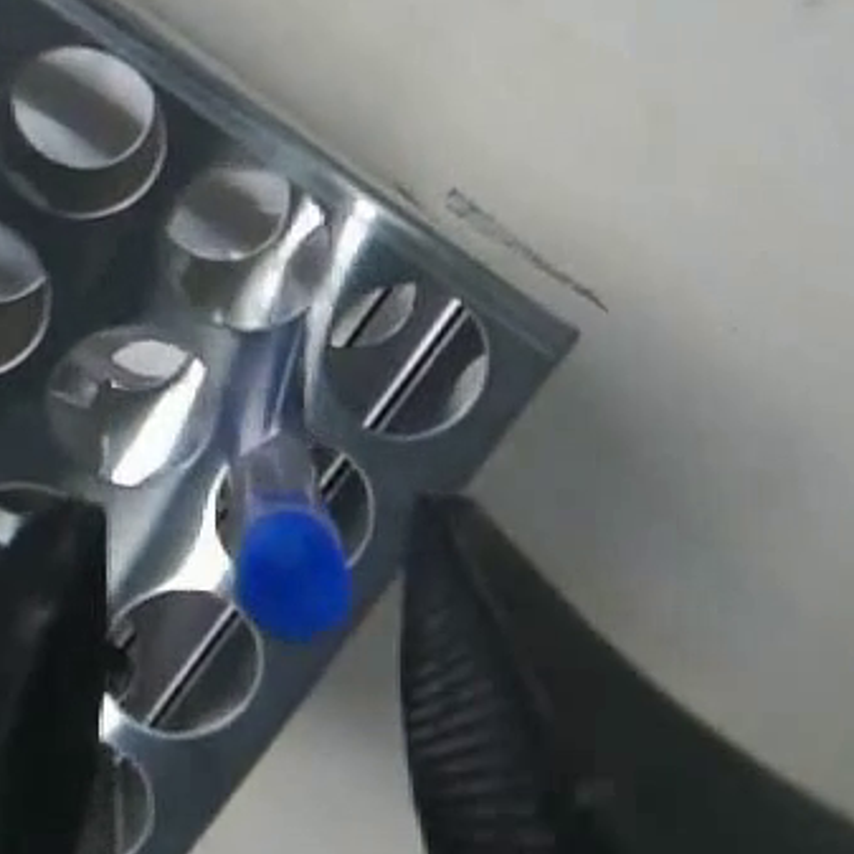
Input: To get the tool pointing straight at the corner blue-capped tube at <297, 596>, which way do I go and by how much? Reply in plain English.
Output: About 0.4 cm right and 1.0 cm down.
Input: How far forward is the corner blue-capped tube at <297, 596>, measured from the fingertips along where the gripper points? Reply in plain English.
Output: Roughly 1.2 cm ahead of the tips.
